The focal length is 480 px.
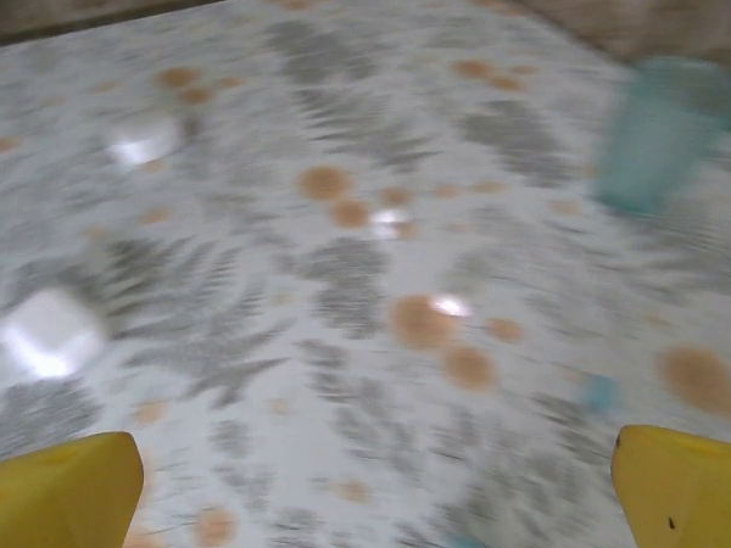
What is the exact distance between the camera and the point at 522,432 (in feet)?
0.866

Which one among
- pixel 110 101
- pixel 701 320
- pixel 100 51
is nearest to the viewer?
pixel 701 320

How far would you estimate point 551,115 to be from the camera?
18.00 inches

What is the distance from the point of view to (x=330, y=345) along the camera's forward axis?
0.294 meters

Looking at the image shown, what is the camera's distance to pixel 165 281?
0.319 metres

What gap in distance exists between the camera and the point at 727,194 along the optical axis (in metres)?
0.395

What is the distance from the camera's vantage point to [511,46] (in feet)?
1.773

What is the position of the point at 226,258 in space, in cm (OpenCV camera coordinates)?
(-9.7, -1.1, 33.3)

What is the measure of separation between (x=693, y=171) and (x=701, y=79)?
6.3cm

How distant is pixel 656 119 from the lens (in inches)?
12.06

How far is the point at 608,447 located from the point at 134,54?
554 mm

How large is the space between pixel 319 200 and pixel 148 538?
24.4cm

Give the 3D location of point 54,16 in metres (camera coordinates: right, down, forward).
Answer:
(-0.376, -0.311, 0.571)

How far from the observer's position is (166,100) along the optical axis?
0.449m

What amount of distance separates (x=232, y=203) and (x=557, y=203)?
10.13 inches

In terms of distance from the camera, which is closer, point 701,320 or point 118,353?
point 118,353

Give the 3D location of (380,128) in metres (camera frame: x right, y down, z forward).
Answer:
(0.014, -0.133, 0.433)

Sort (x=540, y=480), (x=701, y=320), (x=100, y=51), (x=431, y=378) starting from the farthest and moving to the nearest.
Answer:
(x=100, y=51) → (x=701, y=320) → (x=431, y=378) → (x=540, y=480)

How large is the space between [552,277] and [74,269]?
32.9 centimetres

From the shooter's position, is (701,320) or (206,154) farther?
(206,154)

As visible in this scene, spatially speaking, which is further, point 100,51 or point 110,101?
point 100,51

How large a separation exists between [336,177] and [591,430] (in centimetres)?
25.8

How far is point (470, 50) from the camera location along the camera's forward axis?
53.0 cm
